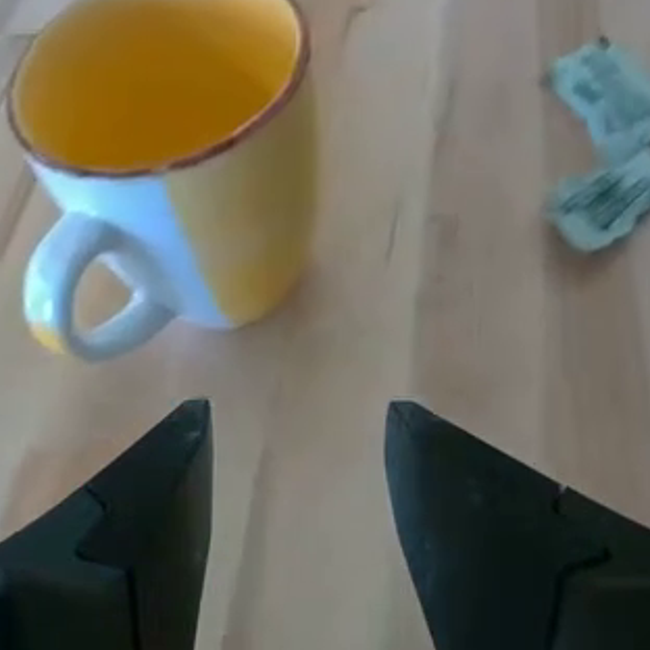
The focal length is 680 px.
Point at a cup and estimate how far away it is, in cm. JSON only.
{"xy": [161, 109], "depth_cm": 22.9}
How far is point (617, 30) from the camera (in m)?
0.298
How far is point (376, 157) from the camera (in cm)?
28.7
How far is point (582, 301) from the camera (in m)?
0.236
